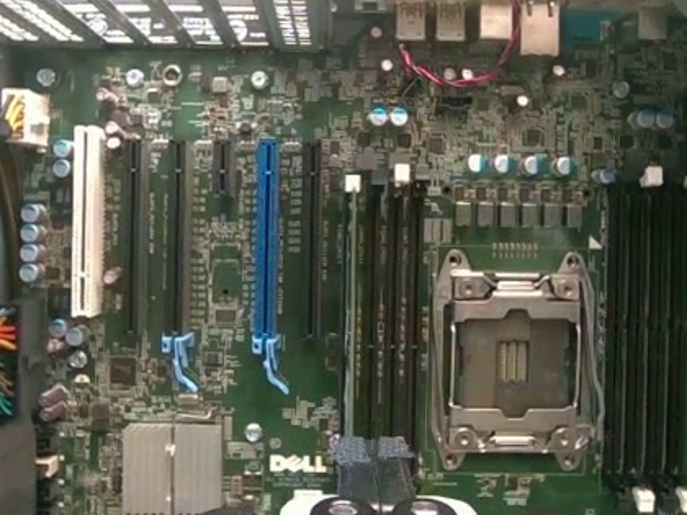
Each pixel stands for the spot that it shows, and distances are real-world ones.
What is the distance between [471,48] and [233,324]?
170mm

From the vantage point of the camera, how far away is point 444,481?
0.313 metres

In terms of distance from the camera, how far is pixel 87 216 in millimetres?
288

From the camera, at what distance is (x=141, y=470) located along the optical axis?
0.989 ft

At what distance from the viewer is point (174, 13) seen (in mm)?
247

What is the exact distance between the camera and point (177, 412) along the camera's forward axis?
30.8 cm

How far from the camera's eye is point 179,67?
299 mm

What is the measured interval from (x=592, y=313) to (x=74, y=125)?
0.857 feet

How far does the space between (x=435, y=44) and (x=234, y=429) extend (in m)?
0.205

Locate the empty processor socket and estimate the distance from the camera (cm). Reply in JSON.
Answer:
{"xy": [502, 358], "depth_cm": 30.7}

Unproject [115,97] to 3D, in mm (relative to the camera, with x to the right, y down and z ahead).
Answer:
(-108, -76, 298)

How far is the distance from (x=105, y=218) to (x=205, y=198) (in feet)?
0.157

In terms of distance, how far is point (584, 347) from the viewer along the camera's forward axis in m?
0.309

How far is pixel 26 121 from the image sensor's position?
27.7 cm

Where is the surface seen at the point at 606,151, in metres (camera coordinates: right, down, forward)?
(0.125, -0.051, 0.305)
